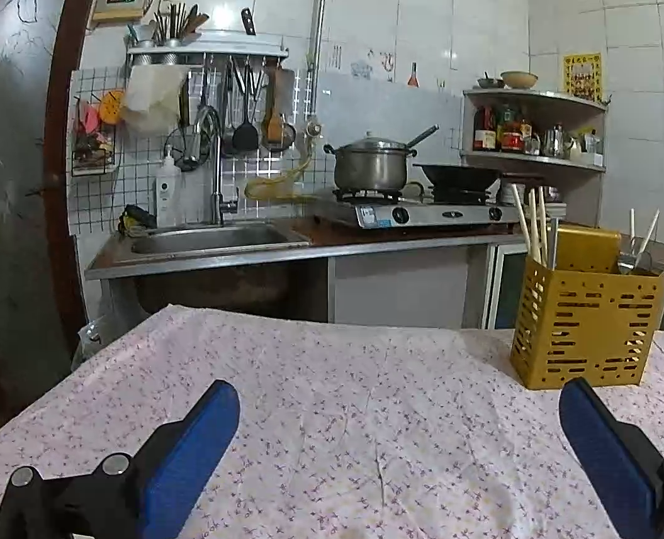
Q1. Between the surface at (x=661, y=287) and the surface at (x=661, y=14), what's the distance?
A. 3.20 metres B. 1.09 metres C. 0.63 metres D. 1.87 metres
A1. D. 1.87 metres

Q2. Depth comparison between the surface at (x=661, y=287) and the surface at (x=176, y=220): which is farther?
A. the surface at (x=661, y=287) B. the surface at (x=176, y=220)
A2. B. the surface at (x=176, y=220)

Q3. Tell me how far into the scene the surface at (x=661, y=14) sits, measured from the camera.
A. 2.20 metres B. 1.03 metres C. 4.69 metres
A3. B. 1.03 metres

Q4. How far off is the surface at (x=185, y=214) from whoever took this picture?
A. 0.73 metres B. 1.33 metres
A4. B. 1.33 metres

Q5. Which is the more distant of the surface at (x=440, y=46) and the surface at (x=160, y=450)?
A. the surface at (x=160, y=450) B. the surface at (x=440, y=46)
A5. B. the surface at (x=440, y=46)

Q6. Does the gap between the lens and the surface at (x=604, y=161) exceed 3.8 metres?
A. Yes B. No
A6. B. No

